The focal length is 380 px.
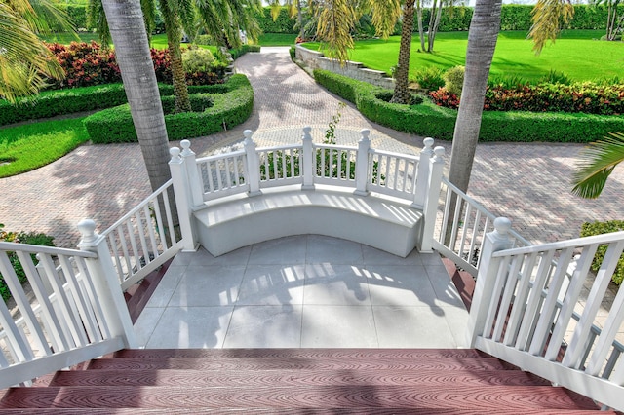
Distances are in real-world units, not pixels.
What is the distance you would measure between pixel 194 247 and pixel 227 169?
3.90ft

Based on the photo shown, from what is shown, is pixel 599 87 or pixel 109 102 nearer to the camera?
pixel 599 87

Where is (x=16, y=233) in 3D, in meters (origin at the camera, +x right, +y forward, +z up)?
(-4.96, 6.39, -0.43)

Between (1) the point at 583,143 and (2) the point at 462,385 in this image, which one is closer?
(2) the point at 462,385

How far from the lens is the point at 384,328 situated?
4.01m

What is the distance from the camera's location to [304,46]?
76.7ft

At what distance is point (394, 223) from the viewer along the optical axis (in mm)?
5004

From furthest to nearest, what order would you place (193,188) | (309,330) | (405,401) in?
(193,188)
(309,330)
(405,401)

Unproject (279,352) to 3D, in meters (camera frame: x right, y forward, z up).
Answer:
(-0.31, 3.58, -1.36)

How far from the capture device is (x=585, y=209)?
25.5 feet

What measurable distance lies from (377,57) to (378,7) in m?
12.7

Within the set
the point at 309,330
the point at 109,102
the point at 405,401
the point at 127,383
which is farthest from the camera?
the point at 109,102

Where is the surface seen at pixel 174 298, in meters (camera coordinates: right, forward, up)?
(-1.61, 4.45, -1.06)

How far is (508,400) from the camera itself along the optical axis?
210 centimetres

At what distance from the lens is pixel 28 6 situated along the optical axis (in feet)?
17.9

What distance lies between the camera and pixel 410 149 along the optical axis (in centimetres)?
1096

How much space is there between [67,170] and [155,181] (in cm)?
598

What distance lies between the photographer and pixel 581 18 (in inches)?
1235

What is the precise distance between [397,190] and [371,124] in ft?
27.3

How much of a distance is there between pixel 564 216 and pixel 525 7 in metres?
32.5

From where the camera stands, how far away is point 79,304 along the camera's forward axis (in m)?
2.90

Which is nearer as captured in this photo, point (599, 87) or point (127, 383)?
point (127, 383)

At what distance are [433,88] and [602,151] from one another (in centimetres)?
1150
